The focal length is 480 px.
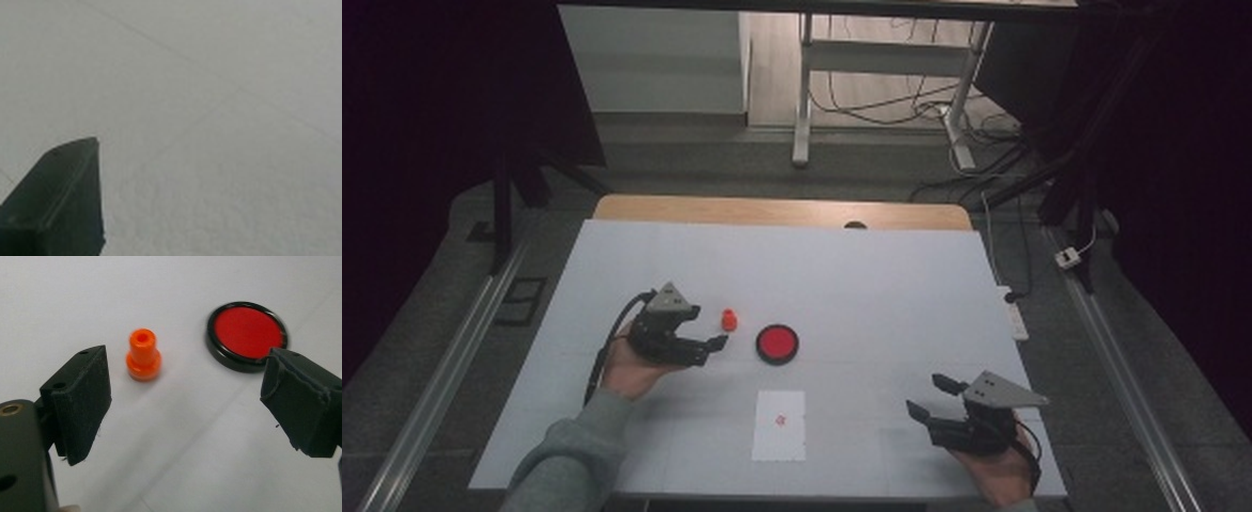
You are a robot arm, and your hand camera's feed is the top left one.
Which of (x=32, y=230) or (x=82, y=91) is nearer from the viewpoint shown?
(x=32, y=230)

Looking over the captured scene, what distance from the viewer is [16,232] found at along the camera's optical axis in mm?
68

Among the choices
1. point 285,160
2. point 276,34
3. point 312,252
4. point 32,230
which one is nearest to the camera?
point 32,230

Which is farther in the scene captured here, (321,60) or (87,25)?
(87,25)

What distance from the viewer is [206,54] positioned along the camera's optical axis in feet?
0.710

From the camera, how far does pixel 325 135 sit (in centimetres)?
17.7

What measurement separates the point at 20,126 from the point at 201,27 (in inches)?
3.78

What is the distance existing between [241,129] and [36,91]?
0.087 metres

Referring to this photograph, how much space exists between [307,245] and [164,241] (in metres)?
0.045

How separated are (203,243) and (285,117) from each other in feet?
0.209

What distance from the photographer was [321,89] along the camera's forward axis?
0.196m

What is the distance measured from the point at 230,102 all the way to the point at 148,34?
0.060m

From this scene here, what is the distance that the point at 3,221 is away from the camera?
70mm

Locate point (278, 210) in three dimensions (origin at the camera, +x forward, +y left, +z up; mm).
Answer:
(155, -36, -27)

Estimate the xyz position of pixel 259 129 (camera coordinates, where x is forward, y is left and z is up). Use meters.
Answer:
(0.182, -0.034, -0.001)

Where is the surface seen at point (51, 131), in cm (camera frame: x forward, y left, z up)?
(18.8, 4.6, -0.1)

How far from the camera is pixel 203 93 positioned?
198 mm

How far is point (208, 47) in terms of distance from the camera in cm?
22.0

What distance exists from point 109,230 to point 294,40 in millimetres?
125

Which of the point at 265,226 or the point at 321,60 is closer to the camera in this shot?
the point at 265,226

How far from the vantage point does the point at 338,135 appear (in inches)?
6.97

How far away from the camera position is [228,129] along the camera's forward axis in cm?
18.3

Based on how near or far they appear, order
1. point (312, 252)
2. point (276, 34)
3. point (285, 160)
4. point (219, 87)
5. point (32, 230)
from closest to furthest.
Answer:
1. point (32, 230)
2. point (312, 252)
3. point (285, 160)
4. point (219, 87)
5. point (276, 34)
